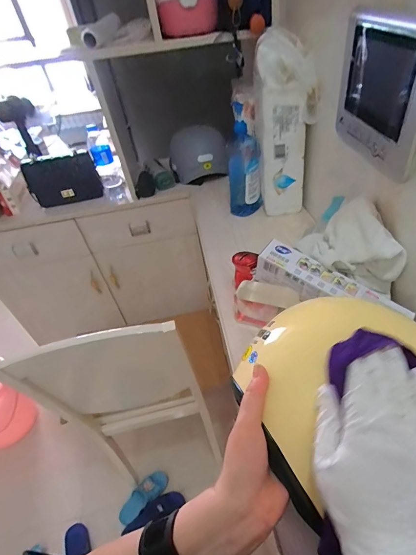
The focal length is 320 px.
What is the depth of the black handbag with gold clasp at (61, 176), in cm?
110.0
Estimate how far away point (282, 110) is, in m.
0.79
